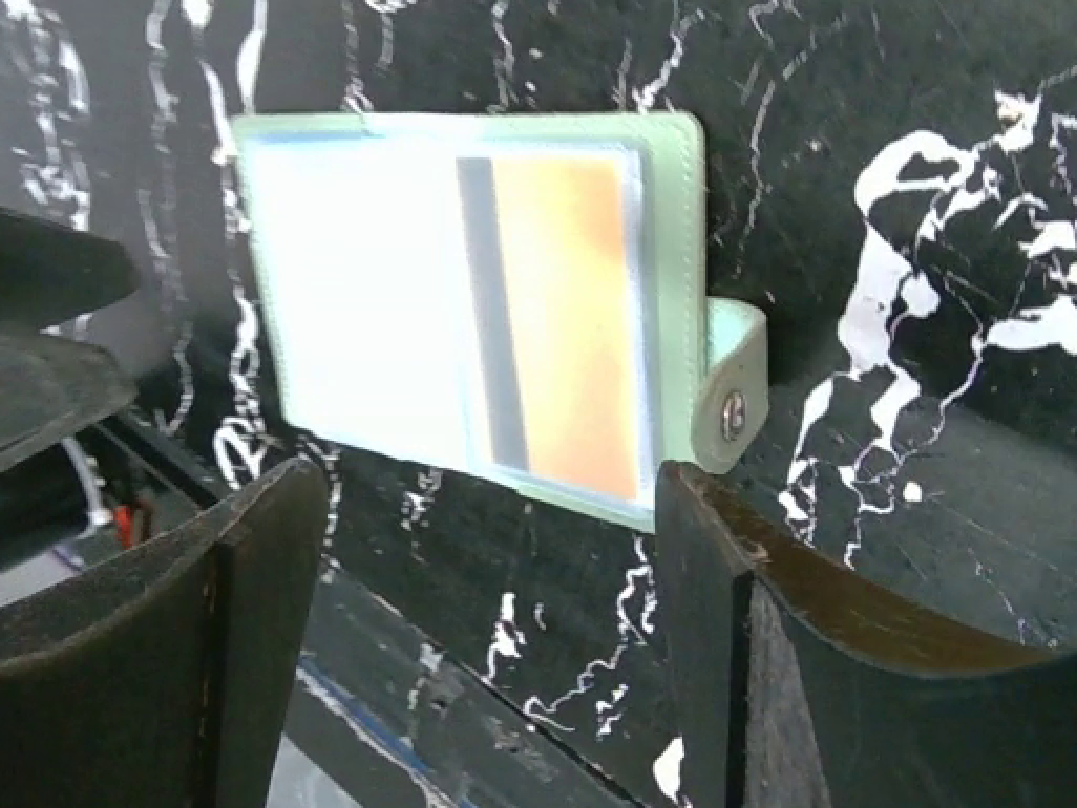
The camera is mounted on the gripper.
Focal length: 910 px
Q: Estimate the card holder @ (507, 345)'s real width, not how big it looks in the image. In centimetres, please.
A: 10.0 cm
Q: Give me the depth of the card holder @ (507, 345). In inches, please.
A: 9.4 in
